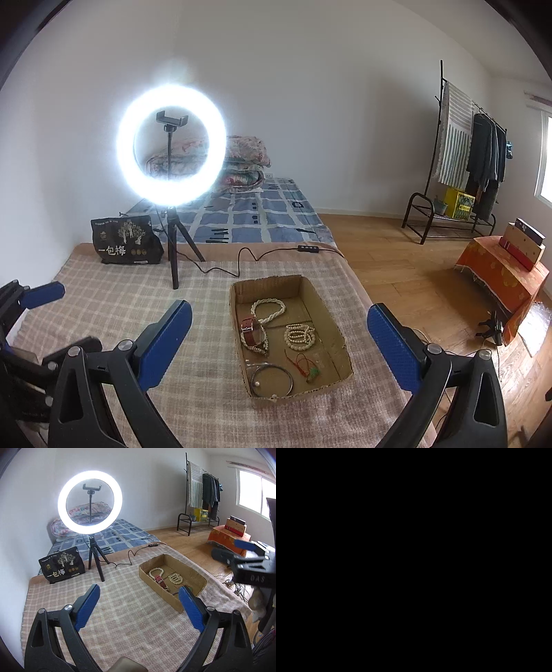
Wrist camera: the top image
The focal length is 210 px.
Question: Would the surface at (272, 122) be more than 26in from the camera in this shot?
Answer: Yes.

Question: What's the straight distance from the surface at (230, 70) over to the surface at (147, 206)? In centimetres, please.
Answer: Roughly 117.5cm.

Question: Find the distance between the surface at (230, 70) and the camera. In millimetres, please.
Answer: Roughly 1193mm.

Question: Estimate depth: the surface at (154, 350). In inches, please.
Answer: Roughly 2.6in.

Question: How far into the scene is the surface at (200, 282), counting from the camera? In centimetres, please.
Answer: Roughly 51.2cm.

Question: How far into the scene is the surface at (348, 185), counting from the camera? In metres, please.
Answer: Roughly 1.770m.

